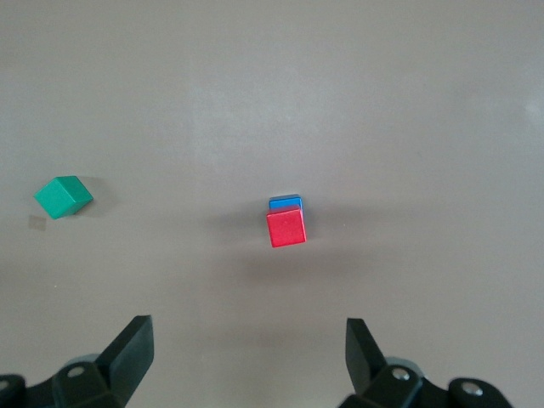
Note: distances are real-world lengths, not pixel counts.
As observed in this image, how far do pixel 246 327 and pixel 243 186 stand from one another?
0.252 meters

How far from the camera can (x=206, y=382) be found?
602 mm

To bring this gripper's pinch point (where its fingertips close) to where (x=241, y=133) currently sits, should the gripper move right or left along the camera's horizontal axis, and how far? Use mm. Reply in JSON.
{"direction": "left", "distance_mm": 42}

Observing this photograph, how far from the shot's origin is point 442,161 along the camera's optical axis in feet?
1.776

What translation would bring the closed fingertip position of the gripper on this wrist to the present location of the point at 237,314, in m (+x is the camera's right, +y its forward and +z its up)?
(-0.054, 0.419, -0.133)

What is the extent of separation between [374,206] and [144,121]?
40.6cm

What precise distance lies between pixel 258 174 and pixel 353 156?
15.8 cm

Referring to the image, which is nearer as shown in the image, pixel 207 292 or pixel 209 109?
pixel 209 109

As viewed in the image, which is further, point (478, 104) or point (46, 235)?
point (46, 235)

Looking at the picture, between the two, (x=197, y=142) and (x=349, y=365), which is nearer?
(x=349, y=365)

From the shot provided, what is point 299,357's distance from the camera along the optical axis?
0.593 meters

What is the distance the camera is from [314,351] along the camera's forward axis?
591mm

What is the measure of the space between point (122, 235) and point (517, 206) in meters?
0.673

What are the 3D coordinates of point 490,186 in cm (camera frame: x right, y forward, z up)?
(36.1, 54.6, 3.2)

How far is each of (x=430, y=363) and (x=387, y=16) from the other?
0.598 meters

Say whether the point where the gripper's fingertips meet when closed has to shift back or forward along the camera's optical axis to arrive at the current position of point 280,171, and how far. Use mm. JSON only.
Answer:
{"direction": "forward", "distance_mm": 382}

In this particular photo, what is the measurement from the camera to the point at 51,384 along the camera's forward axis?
0.105m

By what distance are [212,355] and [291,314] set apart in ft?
0.537

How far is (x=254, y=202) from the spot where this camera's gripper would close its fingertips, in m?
0.396

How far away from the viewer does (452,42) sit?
51.5 cm

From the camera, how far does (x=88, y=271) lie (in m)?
0.574

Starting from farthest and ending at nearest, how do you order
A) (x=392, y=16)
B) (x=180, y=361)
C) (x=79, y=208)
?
1. (x=180, y=361)
2. (x=79, y=208)
3. (x=392, y=16)

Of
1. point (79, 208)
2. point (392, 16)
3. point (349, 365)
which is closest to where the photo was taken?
point (349, 365)

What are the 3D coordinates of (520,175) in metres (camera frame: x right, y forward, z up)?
(0.411, 0.543, 0.050)

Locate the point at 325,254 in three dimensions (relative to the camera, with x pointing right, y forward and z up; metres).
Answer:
(0.087, 0.566, -0.084)

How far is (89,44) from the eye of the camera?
1.706 ft

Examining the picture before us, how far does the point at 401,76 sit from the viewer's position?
1.715 ft
